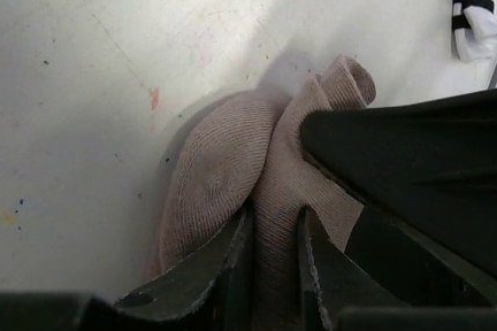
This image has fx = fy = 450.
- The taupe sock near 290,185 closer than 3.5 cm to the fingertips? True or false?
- true
